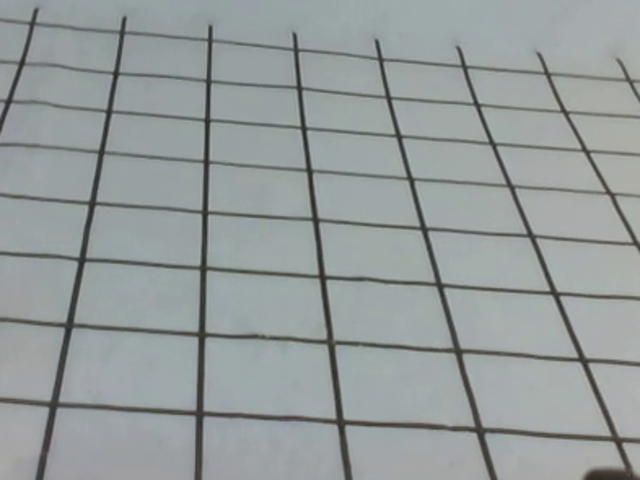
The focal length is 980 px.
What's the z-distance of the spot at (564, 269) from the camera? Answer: 45.0 cm
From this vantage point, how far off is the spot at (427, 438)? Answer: 34.9 cm
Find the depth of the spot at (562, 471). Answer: 35.1 cm
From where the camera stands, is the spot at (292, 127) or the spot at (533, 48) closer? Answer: The spot at (292, 127)
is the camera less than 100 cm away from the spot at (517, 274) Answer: Yes
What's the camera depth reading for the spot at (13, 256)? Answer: 38.4 cm
